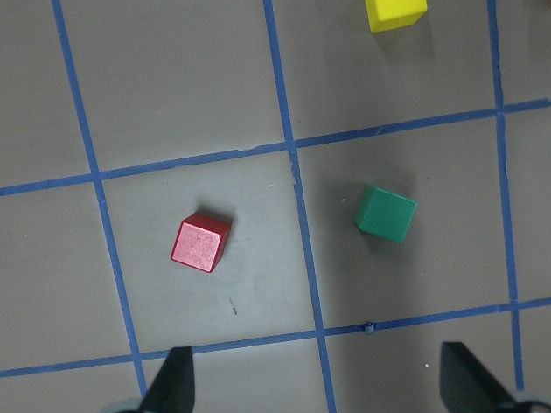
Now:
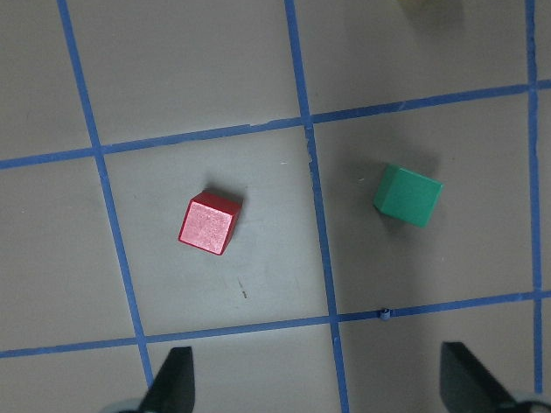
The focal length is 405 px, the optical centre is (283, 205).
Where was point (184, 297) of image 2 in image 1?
[177, 314]
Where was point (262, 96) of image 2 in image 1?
[249, 124]
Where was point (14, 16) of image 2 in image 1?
[19, 54]
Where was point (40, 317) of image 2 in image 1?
[39, 335]
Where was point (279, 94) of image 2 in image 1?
[264, 122]
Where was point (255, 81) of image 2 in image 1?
[242, 110]
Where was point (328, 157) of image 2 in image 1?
[311, 179]
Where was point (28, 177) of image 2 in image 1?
[30, 201]
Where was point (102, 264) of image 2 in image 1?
[99, 284]
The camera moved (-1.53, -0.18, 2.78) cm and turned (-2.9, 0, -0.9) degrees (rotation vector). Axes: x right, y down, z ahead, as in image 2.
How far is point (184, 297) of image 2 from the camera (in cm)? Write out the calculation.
Same point in image 1: (177, 314)
Lens distortion: small
With the camera's turn undone = (177, 314) rotated by (2.9, 0, 0.9) degrees = (177, 291)
Shift in x = 177 − 184 = -7 px, too small to triangulate
Depth ≈ 48.0 cm
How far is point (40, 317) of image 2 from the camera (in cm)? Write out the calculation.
Same point in image 1: (39, 335)
Lens distortion: small
With the camera's turn undone = (39, 335) rotated by (2.9, 0, 0.9) degrees = (41, 309)
Shift in y = 309 − 317 = -8 px, too small to triangulate
Depth ≈ 49.1 cm
